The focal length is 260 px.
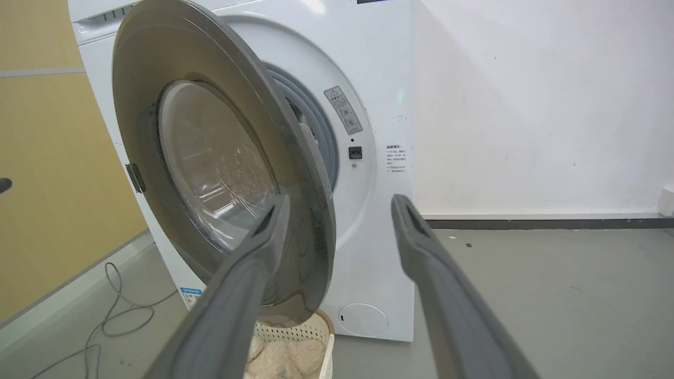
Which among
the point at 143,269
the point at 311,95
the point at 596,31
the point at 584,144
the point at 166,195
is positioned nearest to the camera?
the point at 311,95

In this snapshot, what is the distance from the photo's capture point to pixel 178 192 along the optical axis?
54.1 centimetres

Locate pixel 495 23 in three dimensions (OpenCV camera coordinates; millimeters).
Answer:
(473, -488, 736)

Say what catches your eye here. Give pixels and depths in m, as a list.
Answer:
- tan wall panel (52,158): 0.858 m

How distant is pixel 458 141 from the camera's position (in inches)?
35.07

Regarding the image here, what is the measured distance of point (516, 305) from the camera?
68.7cm

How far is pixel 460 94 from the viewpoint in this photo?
83.1 centimetres

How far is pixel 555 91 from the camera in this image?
773mm

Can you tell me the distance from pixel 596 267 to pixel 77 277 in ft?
5.905

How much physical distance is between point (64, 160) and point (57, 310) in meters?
0.541

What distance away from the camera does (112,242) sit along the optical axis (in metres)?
1.050

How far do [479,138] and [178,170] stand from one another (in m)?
0.899

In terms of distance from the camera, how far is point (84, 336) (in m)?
0.760

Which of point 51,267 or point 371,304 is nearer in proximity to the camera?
point 371,304

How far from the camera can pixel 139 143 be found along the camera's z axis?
19.40 inches

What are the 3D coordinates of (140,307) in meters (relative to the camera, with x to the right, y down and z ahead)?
(-0.667, 0.406, 0.856)

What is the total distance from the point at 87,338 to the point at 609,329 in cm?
144.8

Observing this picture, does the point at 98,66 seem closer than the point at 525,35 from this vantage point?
Yes
